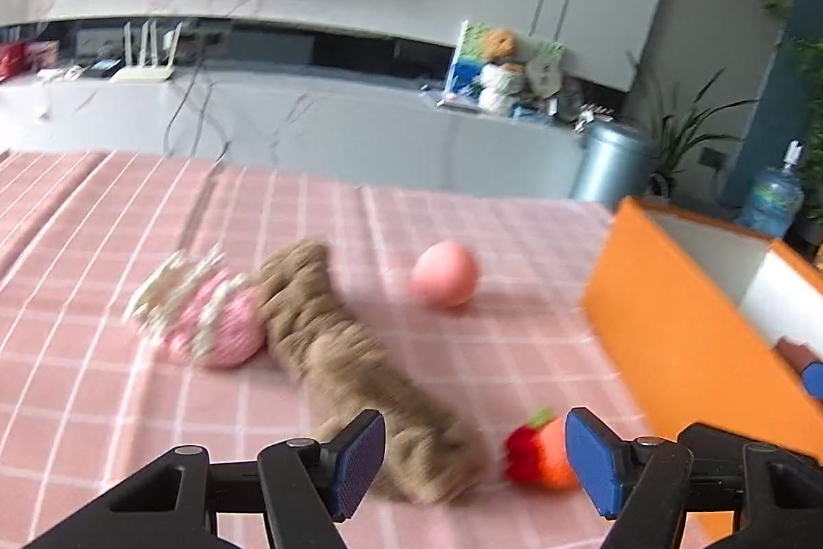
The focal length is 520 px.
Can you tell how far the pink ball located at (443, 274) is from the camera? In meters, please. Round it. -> About 0.40 m.
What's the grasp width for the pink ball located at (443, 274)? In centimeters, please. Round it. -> About 5 cm.
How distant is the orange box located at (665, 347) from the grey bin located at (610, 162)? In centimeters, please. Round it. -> About 129 cm.
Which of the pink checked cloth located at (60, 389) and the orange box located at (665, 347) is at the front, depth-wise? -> The pink checked cloth.
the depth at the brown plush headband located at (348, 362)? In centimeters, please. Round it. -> About 23 cm.
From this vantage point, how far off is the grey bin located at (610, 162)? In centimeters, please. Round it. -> About 152 cm.
